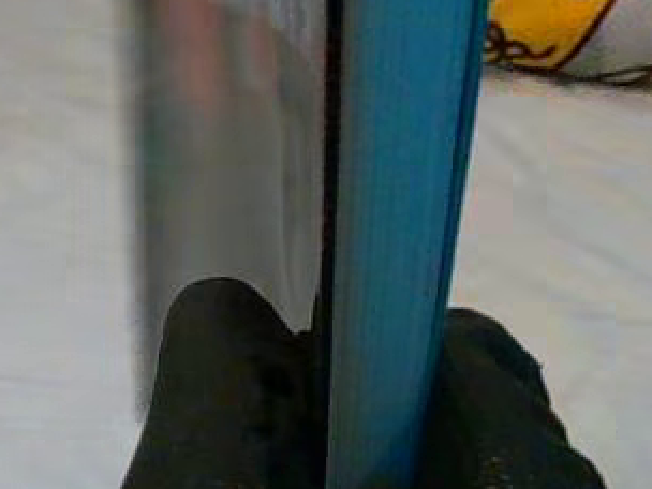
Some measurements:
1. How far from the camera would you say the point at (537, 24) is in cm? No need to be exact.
61
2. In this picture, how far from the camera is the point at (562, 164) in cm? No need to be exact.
53
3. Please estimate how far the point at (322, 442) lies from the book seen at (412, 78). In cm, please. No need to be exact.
3
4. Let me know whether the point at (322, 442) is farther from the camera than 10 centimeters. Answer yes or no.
No.
